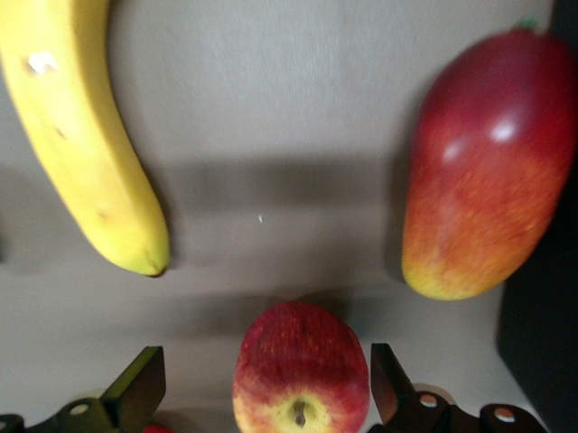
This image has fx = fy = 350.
The off-center distance of the apple near (300, 368) from the gripper centerline is 1.4 cm right.
Along the camera's viewing axis, the apple near (300, 368) is 15.5 cm out.
